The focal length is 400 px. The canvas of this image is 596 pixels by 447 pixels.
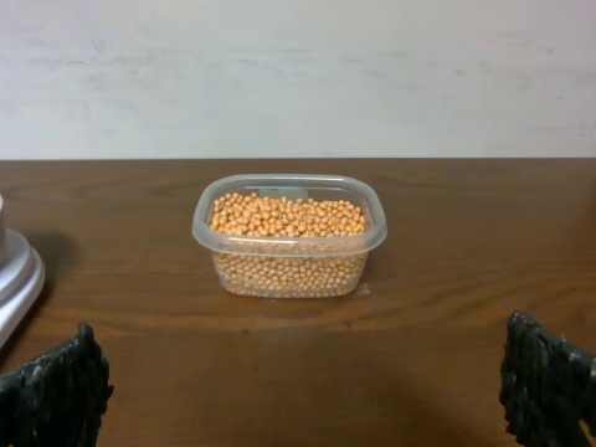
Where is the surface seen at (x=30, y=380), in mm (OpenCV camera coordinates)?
(-50, 29, 74)

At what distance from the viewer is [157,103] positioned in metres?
0.549

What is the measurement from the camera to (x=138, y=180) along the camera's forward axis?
20.97 inches

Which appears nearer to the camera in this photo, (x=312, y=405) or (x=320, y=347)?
(x=312, y=405)

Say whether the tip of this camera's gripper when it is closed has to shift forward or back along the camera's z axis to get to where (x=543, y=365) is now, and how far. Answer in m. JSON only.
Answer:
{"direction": "back", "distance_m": 0.017}

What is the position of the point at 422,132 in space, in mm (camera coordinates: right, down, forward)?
(187, -137, 603)

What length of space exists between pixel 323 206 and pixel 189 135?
0.936 feet

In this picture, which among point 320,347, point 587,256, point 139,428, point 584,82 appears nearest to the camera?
point 139,428

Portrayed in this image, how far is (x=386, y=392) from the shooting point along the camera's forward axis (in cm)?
27.4

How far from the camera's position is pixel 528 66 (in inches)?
22.25

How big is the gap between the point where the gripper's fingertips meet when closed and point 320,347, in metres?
0.221

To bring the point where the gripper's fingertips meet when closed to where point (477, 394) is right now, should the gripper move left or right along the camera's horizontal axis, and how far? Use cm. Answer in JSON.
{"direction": "right", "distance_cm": 12.4}

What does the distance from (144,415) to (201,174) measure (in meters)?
0.355

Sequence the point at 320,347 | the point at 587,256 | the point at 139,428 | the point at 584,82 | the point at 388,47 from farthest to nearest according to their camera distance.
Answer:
the point at 584,82 > the point at 388,47 > the point at 587,256 > the point at 320,347 > the point at 139,428

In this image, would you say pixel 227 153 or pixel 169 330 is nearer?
pixel 169 330

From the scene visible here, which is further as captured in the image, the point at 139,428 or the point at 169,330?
the point at 169,330

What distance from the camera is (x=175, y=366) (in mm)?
287

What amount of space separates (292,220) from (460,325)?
0.166 meters

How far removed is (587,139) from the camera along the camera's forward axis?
631 millimetres

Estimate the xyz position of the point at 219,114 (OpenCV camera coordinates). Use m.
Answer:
(-0.111, -0.153, 0.564)

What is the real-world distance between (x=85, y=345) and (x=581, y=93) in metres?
0.720

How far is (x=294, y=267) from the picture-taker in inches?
12.67

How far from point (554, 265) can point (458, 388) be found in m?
0.203

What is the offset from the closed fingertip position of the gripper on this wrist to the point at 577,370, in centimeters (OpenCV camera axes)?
(5.0, -0.9, -2.5)

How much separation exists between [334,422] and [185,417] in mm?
95

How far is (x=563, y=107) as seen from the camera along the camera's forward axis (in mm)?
600

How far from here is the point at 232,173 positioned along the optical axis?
1.831 ft
